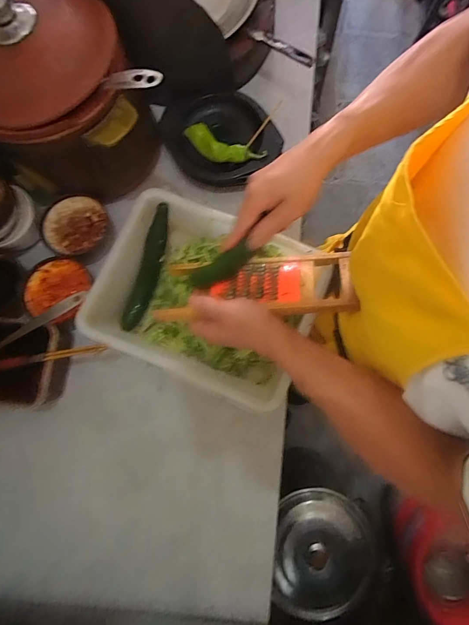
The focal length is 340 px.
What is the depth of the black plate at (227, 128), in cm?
64.7
